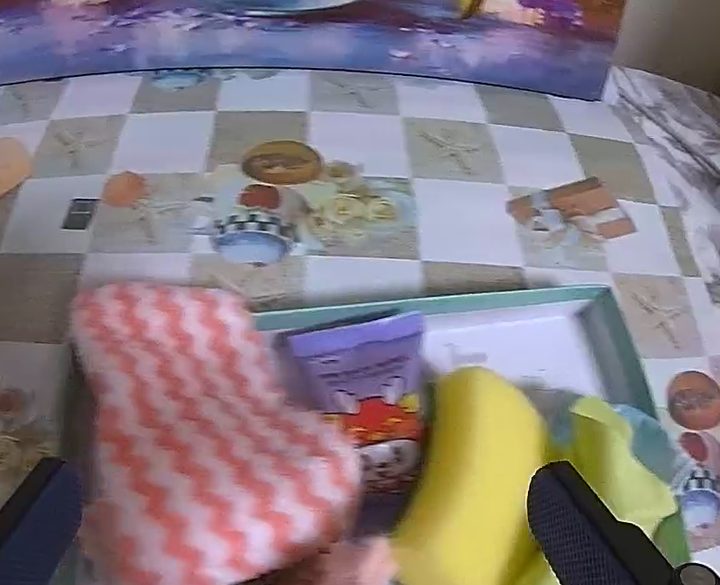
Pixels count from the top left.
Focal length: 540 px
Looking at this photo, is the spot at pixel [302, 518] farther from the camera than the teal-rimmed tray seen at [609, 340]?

no

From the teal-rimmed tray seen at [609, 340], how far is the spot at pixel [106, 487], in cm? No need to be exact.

27 cm

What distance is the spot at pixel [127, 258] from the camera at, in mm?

293 mm

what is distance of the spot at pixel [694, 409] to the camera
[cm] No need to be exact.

29 cm

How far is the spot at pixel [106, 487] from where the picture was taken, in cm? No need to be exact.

16 cm

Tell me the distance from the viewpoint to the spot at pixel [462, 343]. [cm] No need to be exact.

29 cm

